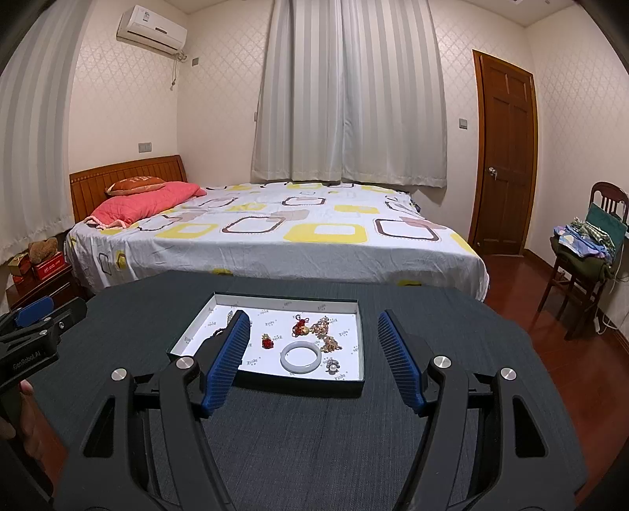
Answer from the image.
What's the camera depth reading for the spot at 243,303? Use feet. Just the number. 1.7
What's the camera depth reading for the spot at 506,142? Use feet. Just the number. 5.1
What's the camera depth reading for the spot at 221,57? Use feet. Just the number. 5.4
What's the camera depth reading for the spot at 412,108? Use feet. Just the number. 5.2
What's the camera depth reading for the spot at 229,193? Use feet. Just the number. 5.7
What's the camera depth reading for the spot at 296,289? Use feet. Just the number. 2.1
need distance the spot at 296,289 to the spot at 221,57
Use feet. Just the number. 7.9
